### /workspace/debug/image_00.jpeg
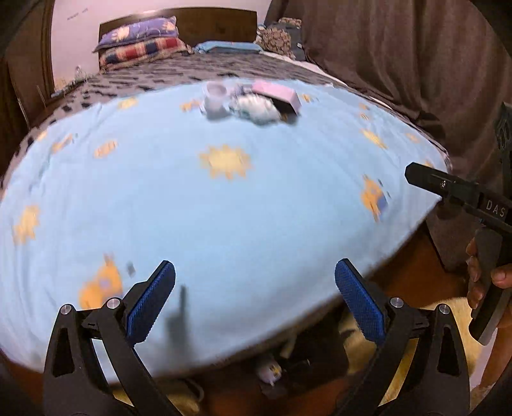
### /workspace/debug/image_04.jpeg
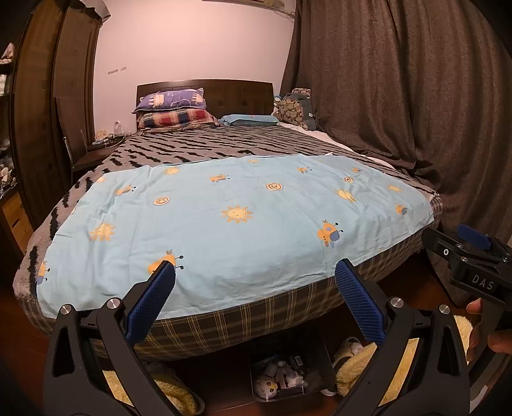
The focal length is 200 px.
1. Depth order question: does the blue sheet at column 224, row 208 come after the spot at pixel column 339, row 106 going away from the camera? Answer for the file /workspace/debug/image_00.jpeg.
Nope.
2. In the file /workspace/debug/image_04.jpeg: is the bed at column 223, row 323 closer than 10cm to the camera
Nope.
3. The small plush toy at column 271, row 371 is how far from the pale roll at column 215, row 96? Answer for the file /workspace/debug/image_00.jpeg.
59.6cm.
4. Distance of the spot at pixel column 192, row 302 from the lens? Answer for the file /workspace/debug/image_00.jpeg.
12.1cm.
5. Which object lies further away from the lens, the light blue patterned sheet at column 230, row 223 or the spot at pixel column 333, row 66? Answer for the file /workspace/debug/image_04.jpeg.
The spot at pixel column 333, row 66.
